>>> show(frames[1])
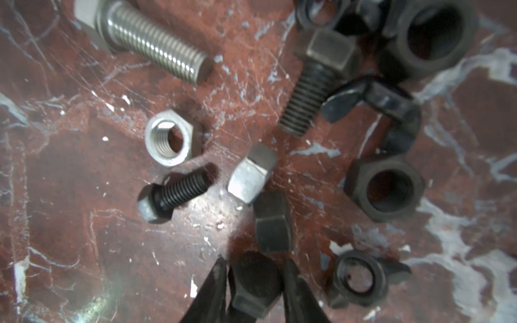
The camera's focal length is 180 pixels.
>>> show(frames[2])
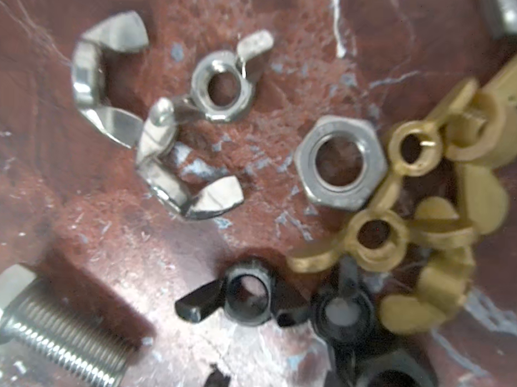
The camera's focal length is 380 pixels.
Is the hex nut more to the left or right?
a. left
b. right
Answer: b
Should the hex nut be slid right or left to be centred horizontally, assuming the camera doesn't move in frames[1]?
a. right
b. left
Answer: a
